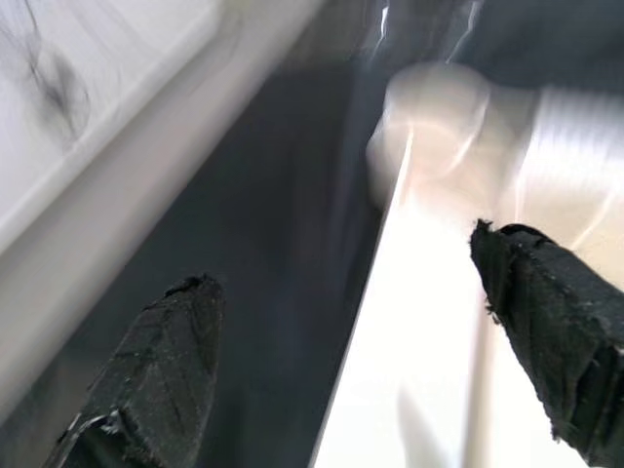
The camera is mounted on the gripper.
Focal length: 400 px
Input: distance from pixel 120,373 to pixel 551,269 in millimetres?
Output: 79 millimeters
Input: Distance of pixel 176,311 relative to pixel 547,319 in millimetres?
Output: 71 millimeters
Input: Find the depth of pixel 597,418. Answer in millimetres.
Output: 63 millimeters
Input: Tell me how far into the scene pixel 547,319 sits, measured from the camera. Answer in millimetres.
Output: 73 millimeters
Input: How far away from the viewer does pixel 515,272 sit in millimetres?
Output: 83 millimeters
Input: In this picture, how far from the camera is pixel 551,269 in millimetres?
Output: 75 millimeters
